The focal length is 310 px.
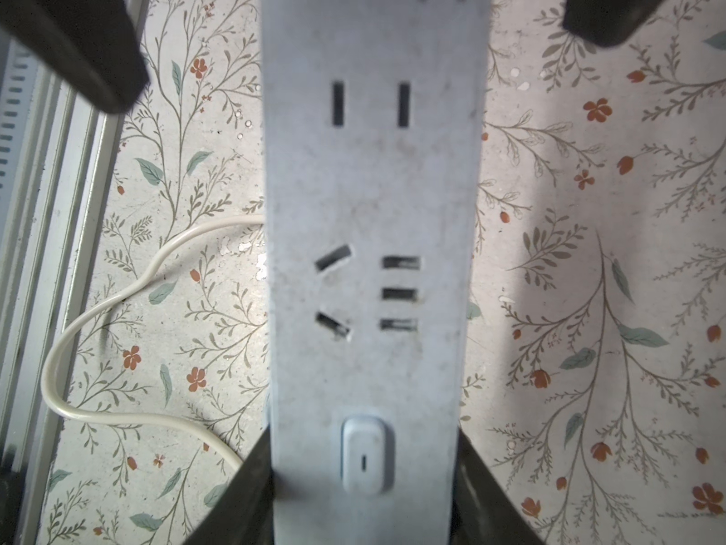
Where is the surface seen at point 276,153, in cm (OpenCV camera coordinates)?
(-1.7, -2.1, 5.8)

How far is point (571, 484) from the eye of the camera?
0.20 meters

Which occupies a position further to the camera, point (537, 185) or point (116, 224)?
point (116, 224)

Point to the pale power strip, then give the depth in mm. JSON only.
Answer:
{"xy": [370, 212], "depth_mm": 59}

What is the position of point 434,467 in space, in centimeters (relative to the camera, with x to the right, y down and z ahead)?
(1.6, 4.0, 6.7)

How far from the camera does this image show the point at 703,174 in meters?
0.20

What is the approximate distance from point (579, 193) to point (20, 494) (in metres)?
0.51

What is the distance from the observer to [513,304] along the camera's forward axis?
0.696 ft

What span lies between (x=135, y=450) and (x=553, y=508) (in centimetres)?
32.0

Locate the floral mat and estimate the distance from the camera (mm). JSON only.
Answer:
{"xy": [636, 292], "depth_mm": 200}

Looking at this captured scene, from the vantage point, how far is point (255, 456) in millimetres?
69

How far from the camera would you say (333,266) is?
0.06 meters

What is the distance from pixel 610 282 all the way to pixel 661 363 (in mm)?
55

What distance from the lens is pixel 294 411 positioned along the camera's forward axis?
0.07 meters

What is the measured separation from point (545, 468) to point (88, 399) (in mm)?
367

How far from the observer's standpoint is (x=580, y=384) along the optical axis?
203 mm

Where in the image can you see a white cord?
[118,416]

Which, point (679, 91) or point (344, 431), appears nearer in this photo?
point (344, 431)

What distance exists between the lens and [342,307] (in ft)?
0.20
